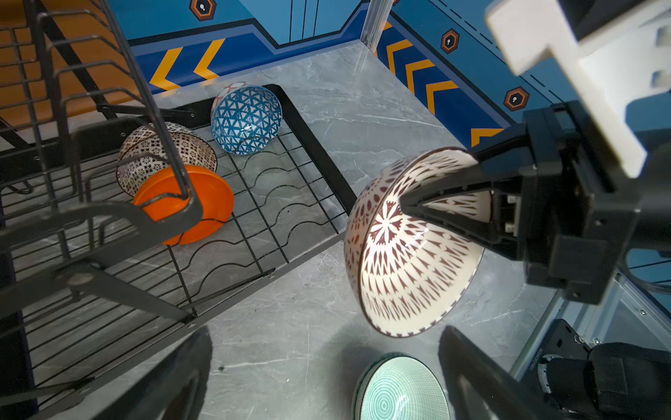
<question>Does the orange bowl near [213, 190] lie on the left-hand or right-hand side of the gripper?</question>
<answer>Looks like left.</answer>
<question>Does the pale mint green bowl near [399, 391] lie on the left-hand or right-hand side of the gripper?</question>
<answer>Looks like right.</answer>
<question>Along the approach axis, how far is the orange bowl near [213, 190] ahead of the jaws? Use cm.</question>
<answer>23.2 cm.</answer>
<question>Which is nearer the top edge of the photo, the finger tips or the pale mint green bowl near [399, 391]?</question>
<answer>The finger tips are nearer the top of the photo than the pale mint green bowl near [399, 391].</answer>
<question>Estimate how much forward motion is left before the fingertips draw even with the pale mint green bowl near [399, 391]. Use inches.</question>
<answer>I'd say 4.4 in.</answer>
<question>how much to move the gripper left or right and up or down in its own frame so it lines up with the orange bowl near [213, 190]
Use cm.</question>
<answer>It's 14.9 cm left and 3.7 cm down in the gripper's frame.</answer>
